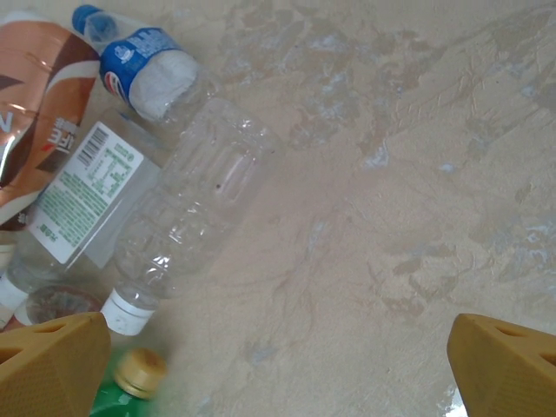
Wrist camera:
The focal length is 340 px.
[request] If the camera had to face away from the white cap at column 126, row 319, which way would it rotate, right or left? Format: JSON
[reply] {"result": "right"}
[request] If I tell the robot to shift its gripper leftward in the camera frame, will that help it reach the green bottle at column 124, row 397? Format: JSON
[reply] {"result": "yes"}
